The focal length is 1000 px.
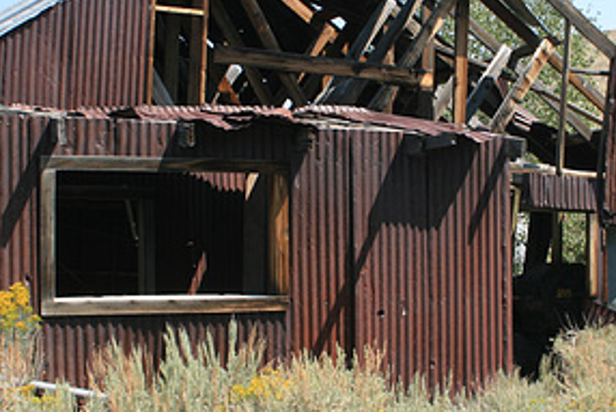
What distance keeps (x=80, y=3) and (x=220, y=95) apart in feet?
10.0

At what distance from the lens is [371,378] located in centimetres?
815

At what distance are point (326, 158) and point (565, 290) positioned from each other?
647 cm

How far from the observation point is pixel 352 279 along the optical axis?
958cm

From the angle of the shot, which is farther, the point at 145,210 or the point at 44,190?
the point at 145,210

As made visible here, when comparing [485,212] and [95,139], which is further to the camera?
[485,212]

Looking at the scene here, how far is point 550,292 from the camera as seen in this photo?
14706 millimetres

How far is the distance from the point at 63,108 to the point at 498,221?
179 inches

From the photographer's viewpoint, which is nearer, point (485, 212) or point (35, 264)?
point (35, 264)

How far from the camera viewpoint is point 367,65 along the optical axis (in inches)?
458

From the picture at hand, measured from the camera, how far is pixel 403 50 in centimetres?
1328

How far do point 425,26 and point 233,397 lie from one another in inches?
227

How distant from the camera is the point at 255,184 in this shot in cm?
1019

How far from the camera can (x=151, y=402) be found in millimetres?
7564

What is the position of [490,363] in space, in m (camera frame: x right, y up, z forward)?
(1.91, -1.64, 10.37)

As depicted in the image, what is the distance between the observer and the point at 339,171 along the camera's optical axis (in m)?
9.57

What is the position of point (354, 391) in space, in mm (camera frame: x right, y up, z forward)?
(371, -1467, 7919)

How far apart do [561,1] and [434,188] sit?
10.4 ft

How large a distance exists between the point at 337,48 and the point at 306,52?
54 cm

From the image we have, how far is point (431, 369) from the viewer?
9953 millimetres

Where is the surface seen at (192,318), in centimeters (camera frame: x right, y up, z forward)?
(-101, -99, 891)
